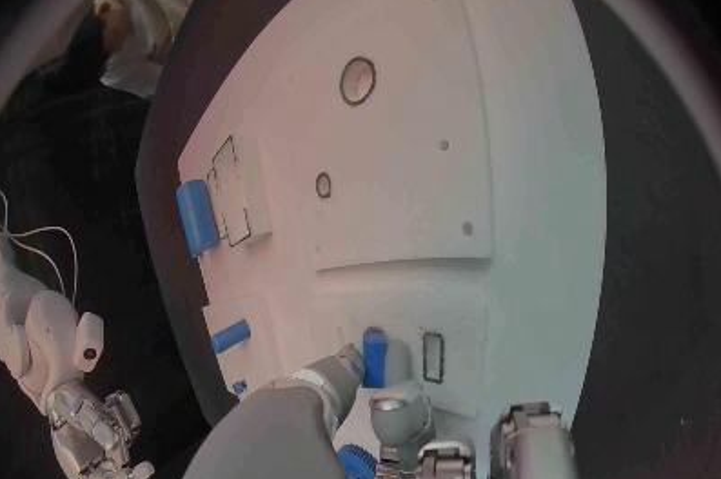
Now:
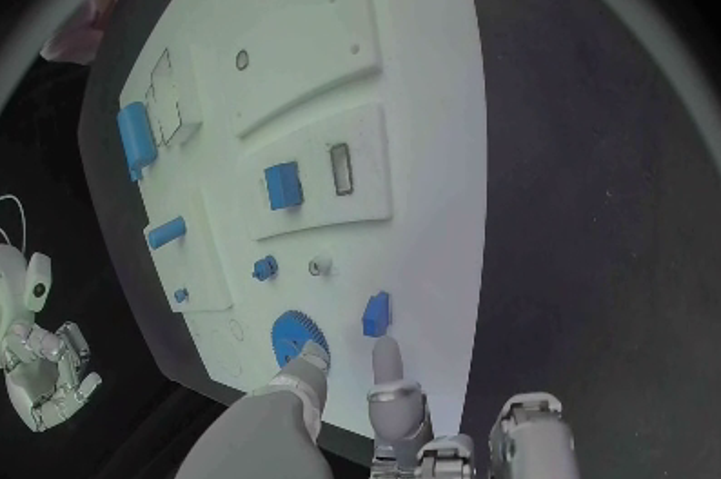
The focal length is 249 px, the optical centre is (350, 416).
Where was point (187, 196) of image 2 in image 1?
[253, 301]
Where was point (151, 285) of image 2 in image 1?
[205, 353]
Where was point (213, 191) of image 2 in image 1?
[282, 308]
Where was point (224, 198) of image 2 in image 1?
[294, 321]
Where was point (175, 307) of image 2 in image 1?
[230, 389]
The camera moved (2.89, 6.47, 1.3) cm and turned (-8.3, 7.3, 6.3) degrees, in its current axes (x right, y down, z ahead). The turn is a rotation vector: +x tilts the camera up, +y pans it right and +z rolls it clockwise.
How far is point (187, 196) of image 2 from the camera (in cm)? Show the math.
Same point in image 1: (253, 301)
Lens distortion: too large to triangulate
Depth by eye ≈ 16.7 cm
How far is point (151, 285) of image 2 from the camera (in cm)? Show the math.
Same point in image 1: (205, 353)
Lens distortion: too large to triangulate
Depth by eye ≈ 29.8 cm
